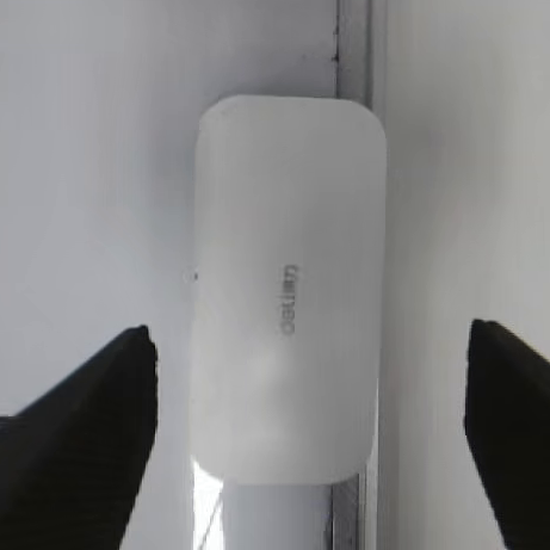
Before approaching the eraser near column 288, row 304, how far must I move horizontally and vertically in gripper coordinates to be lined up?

0.006 m left; 0.027 m down

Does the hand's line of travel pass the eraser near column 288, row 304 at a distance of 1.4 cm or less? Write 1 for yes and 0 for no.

0

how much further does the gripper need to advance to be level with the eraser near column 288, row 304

0.070 m

